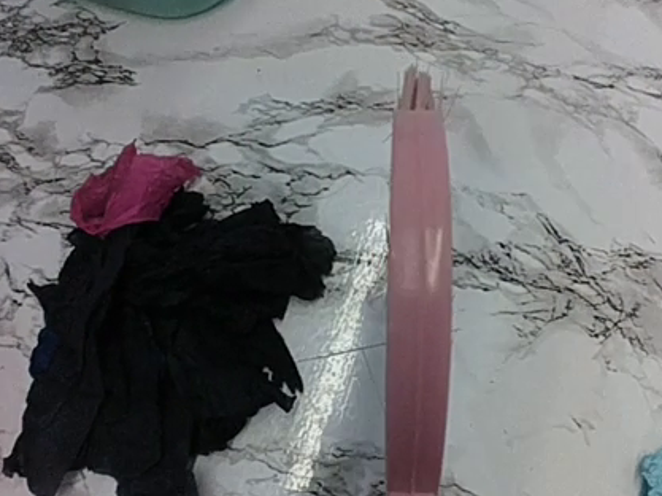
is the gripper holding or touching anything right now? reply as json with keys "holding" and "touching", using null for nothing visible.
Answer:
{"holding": null, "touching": null}
What distance separates the spot at [418, 355] from the point at [140, 215]?
Answer:
Looks like 8.5 in.
Which is the closer of the two, the point at [211, 196] or the spot at [418, 355]?
Answer:
Closer: the spot at [418, 355]
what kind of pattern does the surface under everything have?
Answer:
it has a marble look, white with dark grey and brownish veins.
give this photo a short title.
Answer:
crumpled scraps beside a long pink object
Please give distance of the point at [211, 196] from the point at [267, 153].
Answer:
Straight line: 1.5 in.
